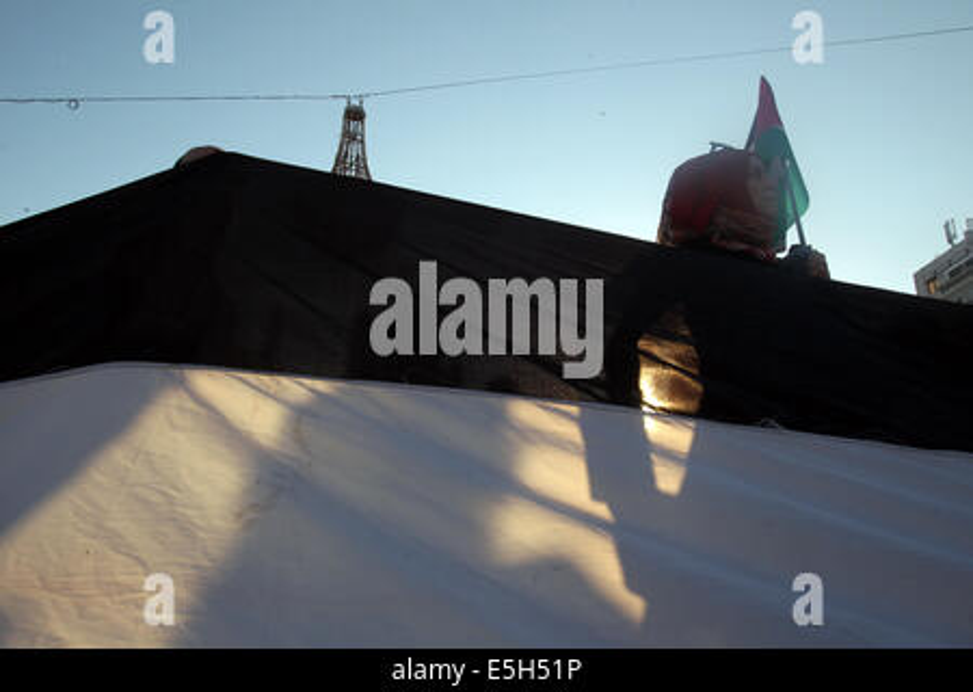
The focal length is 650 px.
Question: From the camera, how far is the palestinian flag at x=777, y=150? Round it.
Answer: 170 cm

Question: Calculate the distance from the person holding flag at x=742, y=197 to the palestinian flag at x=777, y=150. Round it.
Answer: 58 cm

